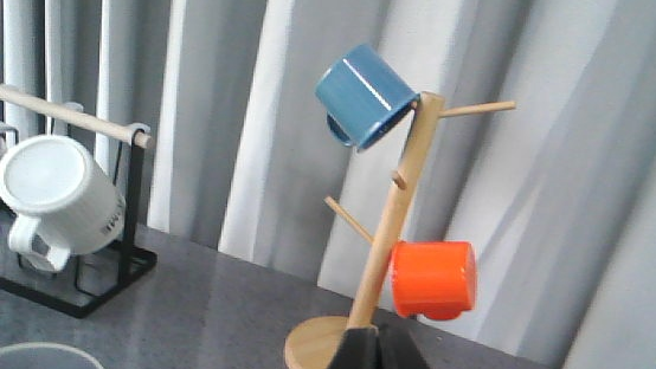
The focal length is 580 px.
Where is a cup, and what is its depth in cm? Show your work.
Position in the image: (66, 202)
Opposite edges: (22, 142), (83, 254)
Size in the image = sqrt((83 - 22)**2 + (254 - 142)**2) = 128 px
True size ~ 11.3 cm
Distance from the camera = focal length * true size / size in the image = 580 * 11.3 / 128 = 51.2 cm
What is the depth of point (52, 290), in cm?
57.3
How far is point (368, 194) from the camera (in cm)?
67.8
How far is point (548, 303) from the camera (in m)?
0.685
